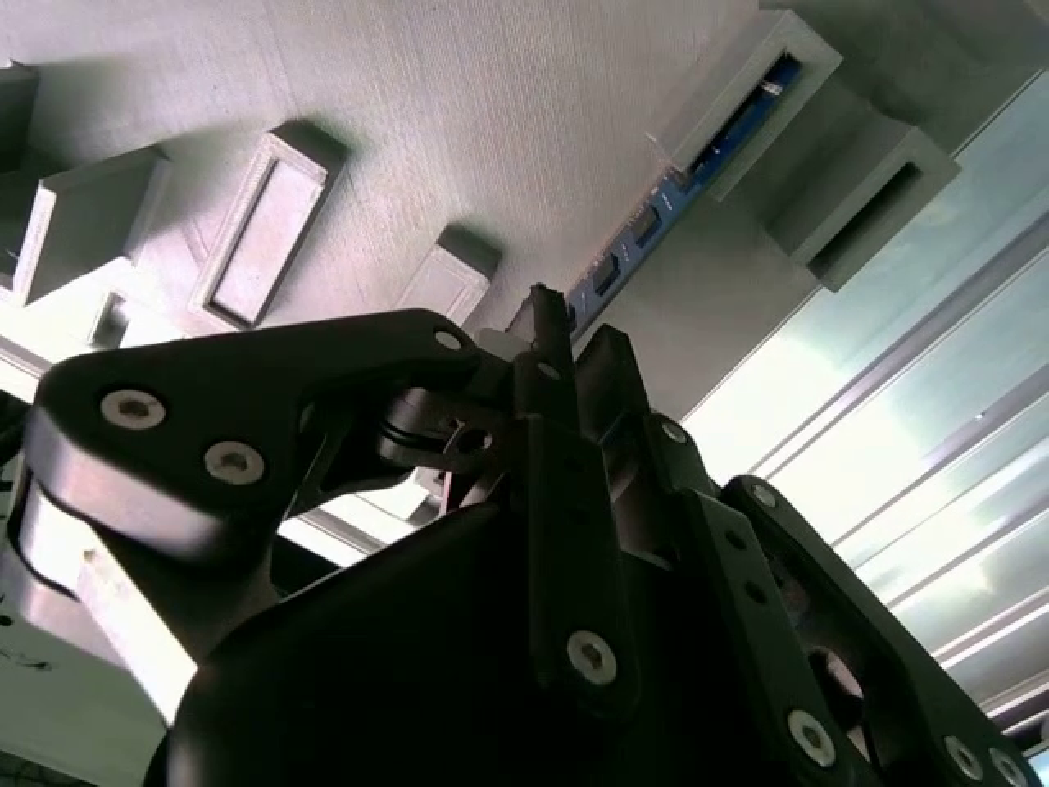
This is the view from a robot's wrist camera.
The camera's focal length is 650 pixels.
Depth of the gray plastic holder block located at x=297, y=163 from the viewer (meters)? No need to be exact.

0.15

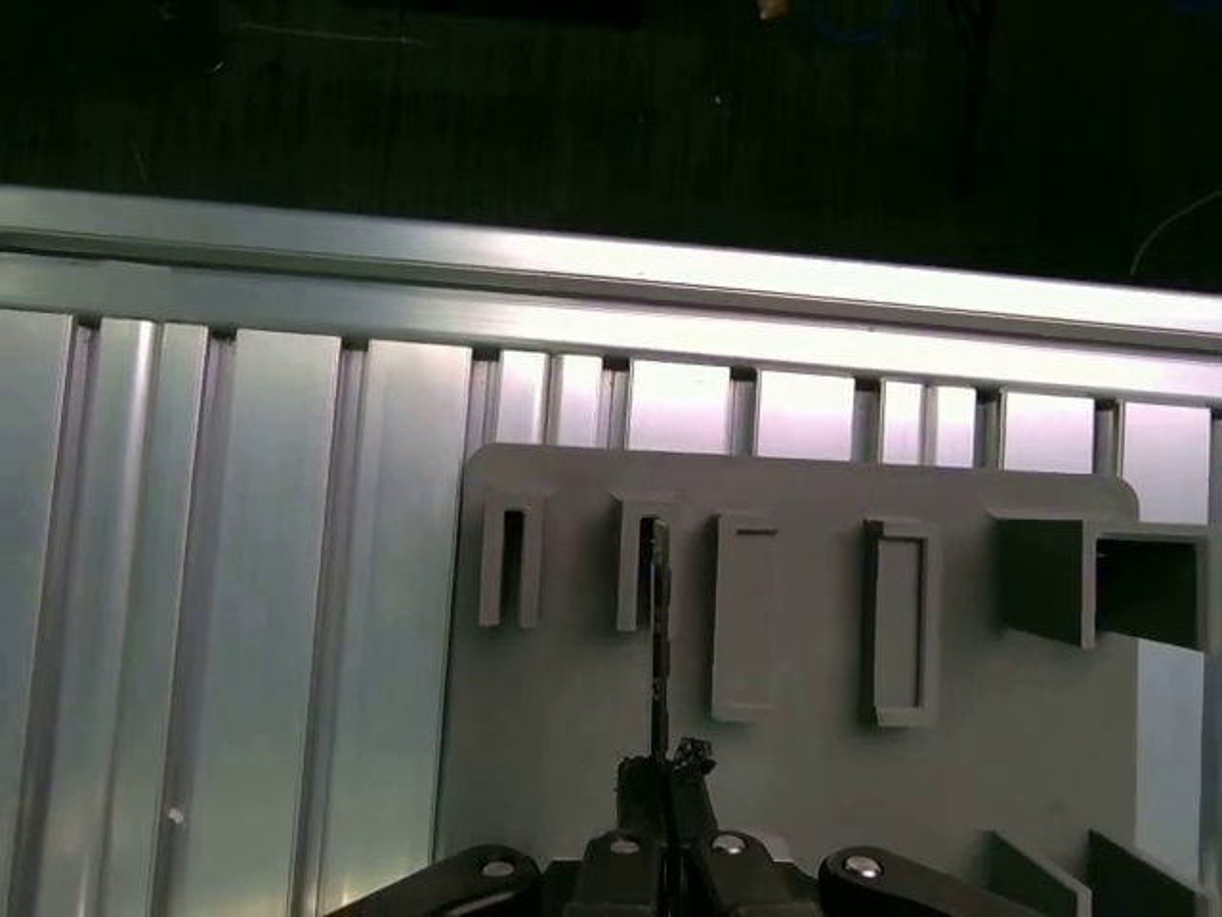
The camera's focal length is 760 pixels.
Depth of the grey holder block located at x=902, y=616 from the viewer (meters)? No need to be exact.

0.22

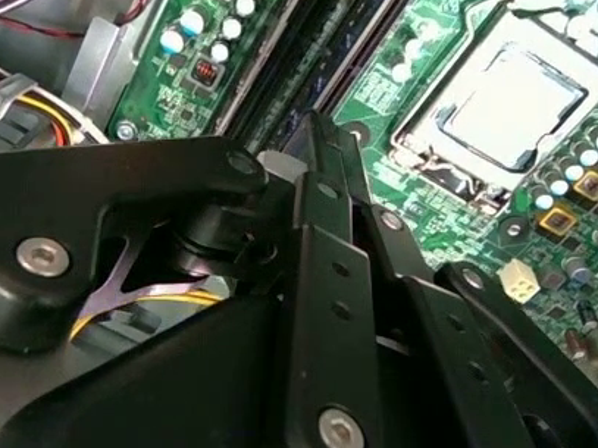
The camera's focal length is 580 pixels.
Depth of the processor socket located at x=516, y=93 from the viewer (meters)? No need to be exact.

0.20

